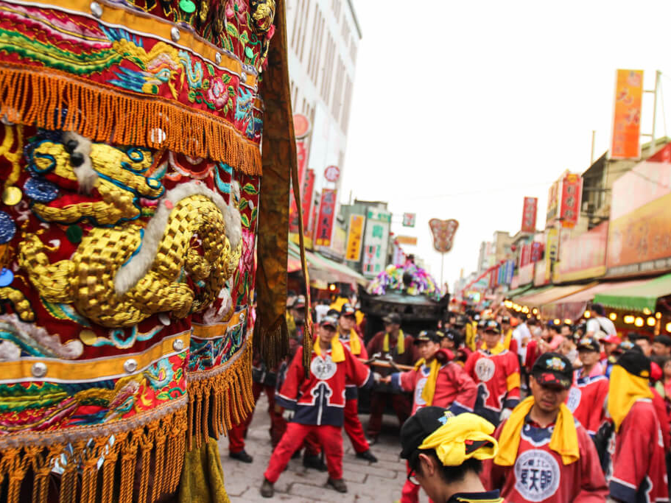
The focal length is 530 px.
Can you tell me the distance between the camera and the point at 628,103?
1527cm

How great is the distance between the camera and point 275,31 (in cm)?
183

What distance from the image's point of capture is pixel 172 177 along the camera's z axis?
1.31 meters

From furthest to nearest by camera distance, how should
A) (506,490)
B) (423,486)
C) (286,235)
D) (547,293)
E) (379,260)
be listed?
(379,260)
(547,293)
(506,490)
(423,486)
(286,235)

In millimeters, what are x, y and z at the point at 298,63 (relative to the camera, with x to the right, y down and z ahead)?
(-1452, -7384, 20825)

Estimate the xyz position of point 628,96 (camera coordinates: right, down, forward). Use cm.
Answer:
(840, -444, 1533)

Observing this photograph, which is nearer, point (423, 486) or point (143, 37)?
point (143, 37)

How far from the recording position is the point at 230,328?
1.71 metres

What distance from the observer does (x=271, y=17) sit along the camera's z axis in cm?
166

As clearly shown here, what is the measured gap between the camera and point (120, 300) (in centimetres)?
116

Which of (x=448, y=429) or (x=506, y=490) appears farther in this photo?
(x=506, y=490)

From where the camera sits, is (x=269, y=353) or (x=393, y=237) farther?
(x=393, y=237)

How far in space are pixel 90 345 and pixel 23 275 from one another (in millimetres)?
205

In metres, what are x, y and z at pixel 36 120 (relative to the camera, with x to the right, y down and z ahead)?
(-0.63, -0.28, 1.11)

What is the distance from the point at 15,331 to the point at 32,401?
152 mm

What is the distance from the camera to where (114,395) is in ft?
3.94

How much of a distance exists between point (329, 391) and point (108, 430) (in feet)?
15.8

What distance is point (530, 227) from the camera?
32.1m

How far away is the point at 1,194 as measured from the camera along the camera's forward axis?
110cm

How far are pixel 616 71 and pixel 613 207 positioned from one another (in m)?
4.66

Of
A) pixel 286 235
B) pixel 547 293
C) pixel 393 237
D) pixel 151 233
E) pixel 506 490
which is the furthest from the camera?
pixel 393 237

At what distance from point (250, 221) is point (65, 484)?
929 mm

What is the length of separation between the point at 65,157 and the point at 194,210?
0.30 metres
